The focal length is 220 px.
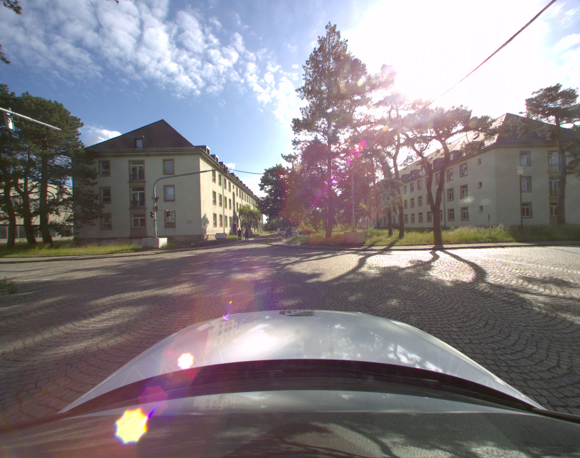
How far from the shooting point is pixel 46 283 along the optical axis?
7.21 meters

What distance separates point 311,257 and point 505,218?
33590 mm

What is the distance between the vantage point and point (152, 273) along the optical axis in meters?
8.16

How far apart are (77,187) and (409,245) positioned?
3953cm

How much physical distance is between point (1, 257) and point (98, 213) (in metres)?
10.4

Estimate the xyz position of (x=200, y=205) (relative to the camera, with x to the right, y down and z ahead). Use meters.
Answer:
(-12.44, -2.95, 28.79)

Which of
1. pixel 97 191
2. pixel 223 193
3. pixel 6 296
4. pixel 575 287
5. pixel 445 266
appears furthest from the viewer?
pixel 223 193

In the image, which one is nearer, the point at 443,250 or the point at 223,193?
the point at 443,250

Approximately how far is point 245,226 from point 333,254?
132 ft

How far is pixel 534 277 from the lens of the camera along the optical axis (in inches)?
241

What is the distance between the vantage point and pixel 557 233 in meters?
16.7

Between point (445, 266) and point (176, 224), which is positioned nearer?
point (445, 266)

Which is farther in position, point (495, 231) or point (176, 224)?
point (176, 224)

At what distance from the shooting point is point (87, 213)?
76.5 feet

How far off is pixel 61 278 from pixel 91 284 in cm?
228

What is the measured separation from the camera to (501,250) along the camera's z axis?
11.7 metres

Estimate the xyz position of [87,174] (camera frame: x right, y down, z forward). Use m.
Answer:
(-22.75, -5.78, 23.93)

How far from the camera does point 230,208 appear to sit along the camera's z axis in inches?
1712

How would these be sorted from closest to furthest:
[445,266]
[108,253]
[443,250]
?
[445,266], [443,250], [108,253]

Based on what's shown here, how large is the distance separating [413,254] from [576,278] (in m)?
5.40

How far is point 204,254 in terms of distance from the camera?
14.2m

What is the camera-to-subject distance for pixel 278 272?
7.57m

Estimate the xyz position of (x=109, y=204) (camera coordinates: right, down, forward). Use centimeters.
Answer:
(-2432, -308, 2854)
